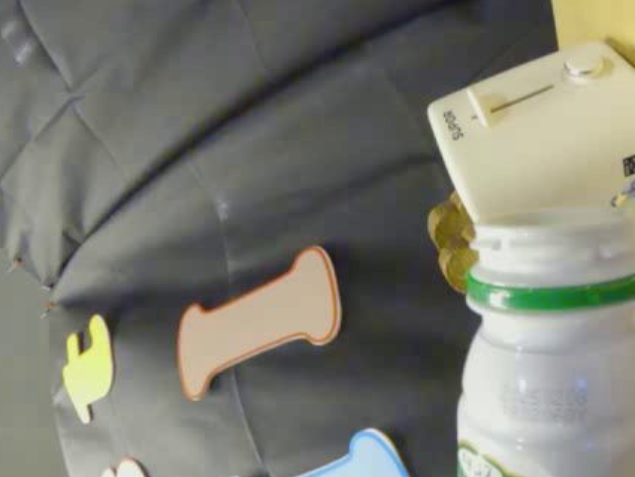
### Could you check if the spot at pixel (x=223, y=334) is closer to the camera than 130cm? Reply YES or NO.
YES

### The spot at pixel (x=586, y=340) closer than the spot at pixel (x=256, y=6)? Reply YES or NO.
YES

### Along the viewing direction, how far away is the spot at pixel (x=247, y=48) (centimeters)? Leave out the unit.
55.7

